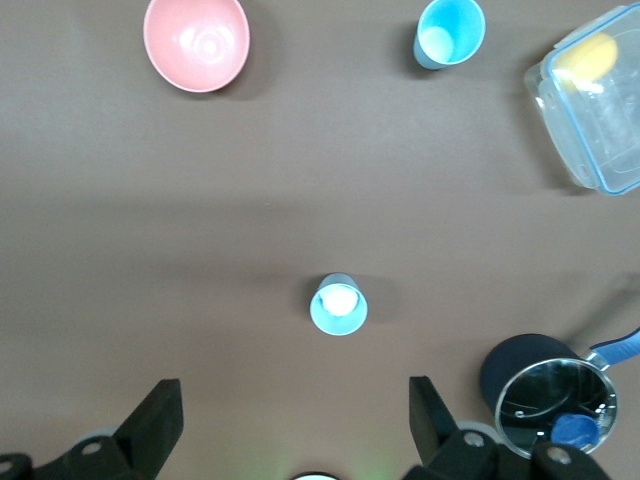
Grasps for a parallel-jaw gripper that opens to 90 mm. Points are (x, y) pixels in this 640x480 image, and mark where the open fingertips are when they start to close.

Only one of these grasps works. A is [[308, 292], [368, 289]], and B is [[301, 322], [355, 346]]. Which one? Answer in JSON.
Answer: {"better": "A", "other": "slips"}

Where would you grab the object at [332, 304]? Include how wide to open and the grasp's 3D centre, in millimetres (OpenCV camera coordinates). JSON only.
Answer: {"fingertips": [[309, 296], [368, 296]], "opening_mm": 90, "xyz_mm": [25, 84, 592]}

